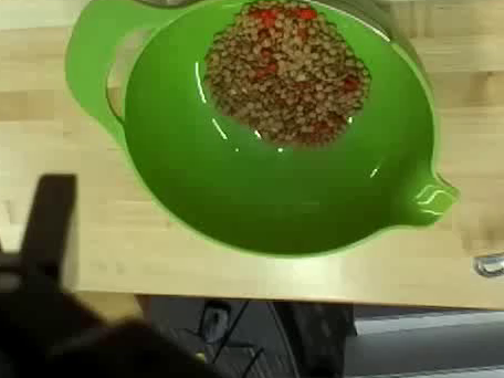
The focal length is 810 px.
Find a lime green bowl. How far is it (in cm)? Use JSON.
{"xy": [276, 200], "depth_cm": 55.4}
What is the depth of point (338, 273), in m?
0.636
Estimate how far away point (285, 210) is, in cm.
54.8
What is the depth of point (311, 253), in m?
0.513
